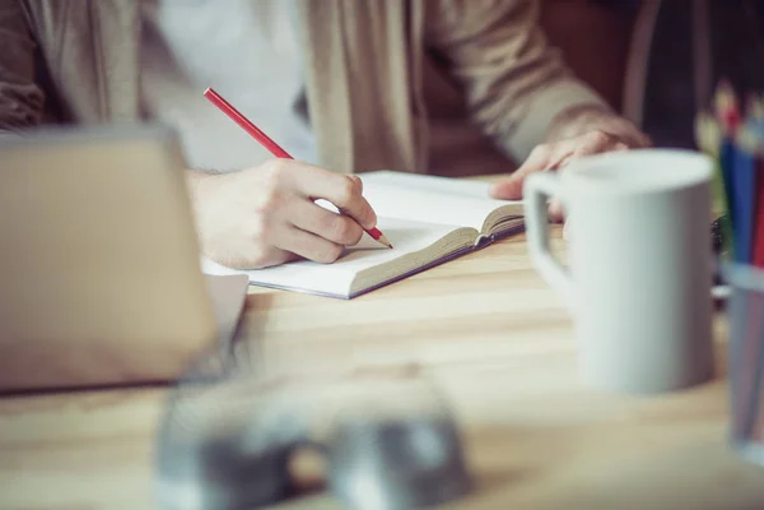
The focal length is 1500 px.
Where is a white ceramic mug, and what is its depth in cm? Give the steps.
Pixel: (633, 264)
Edges: (613, 154), (656, 392)
Apparent span = sqrt((656 - 613)**2 + (392 - 154)**2) = 242 px
Real span ~ 11.1 cm
Depth = focal length * real span / apparent span = 1500 * 11.1 / 242 = 68.8 cm
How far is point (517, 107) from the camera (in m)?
1.317
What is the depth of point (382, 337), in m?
0.782
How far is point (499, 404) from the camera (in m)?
0.707
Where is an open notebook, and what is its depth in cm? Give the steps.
Pixel: (406, 227)
Edges: (208, 273), (521, 202)
Apparent span = sqrt((521 - 208)**2 + (273 - 202)**2) = 321 px
Real span ~ 19.8 cm
Depth = focal length * real span / apparent span = 1500 * 19.8 / 321 = 92.5 cm
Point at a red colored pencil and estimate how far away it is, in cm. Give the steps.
Pixel: (269, 143)
Edges: (204, 91), (391, 246)
Apparent span = sqrt((391 - 204)**2 + (246 - 91)**2) = 243 px
Real span ~ 15.0 cm
Depth = focal length * real span / apparent span = 1500 * 15.0 / 243 = 92.6 cm
